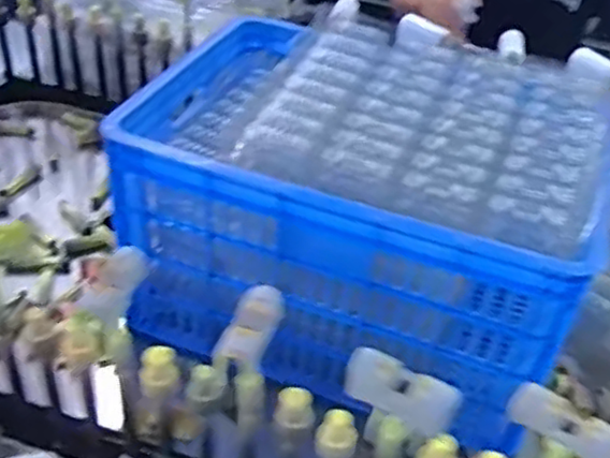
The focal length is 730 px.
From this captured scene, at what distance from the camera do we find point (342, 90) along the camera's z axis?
78.9cm

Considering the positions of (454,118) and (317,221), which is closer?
(317,221)

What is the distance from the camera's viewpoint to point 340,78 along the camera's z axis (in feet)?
2.638

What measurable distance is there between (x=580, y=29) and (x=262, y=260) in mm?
1039

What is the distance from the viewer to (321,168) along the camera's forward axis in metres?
0.711

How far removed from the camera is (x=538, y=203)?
657 mm

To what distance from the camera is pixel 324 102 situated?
2.520ft

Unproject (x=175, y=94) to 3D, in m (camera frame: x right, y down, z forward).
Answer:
(-0.145, -0.150, 0.829)

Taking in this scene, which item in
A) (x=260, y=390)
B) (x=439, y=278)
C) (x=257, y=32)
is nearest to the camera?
(x=260, y=390)

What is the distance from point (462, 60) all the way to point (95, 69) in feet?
2.214

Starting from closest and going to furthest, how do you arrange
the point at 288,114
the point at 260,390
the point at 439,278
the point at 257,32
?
the point at 260,390, the point at 439,278, the point at 288,114, the point at 257,32

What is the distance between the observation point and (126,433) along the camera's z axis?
2.358 ft

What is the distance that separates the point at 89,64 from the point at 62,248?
41.9cm

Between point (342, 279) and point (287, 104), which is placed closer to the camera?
point (342, 279)

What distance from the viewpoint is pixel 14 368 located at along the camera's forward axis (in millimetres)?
814

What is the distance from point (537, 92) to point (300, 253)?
1.071 feet

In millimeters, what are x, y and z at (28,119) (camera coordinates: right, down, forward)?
(-451, -178, 1212)

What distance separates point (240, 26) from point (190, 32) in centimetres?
19.4

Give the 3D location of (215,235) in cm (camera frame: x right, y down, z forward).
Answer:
(-9.1, 0.7, 74.5)

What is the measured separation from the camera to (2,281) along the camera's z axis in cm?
93.0

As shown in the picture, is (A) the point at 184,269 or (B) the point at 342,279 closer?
(B) the point at 342,279

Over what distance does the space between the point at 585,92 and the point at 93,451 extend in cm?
64.0

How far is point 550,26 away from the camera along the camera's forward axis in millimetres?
1496
